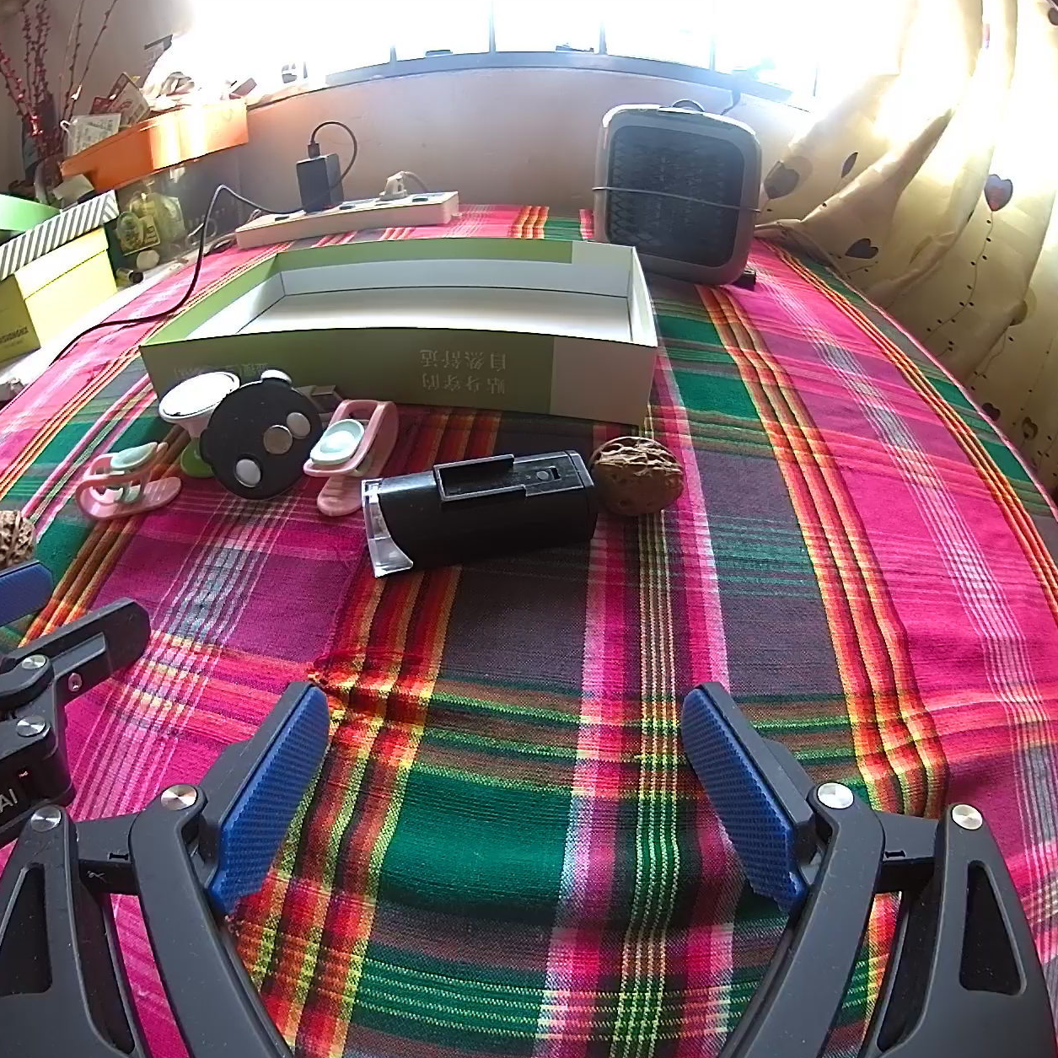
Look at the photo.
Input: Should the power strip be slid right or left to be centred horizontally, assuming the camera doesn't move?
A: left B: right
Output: B
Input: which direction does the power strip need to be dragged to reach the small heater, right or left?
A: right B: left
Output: A
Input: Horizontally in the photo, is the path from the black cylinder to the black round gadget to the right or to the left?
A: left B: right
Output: A
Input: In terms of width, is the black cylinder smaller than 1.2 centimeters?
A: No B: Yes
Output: A
